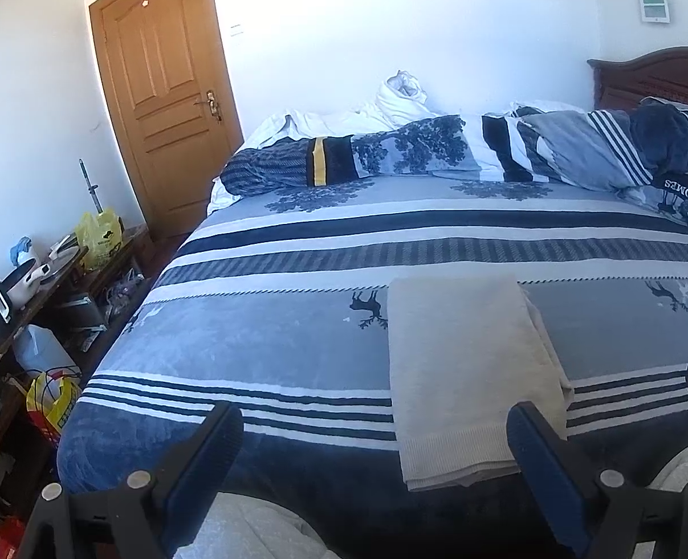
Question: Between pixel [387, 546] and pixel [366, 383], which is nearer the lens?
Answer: pixel [387, 546]

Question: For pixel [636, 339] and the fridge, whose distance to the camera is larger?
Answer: fridge not found

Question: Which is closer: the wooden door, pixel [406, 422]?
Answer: pixel [406, 422]

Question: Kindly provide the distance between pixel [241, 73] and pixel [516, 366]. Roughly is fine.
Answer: about 223 centimeters

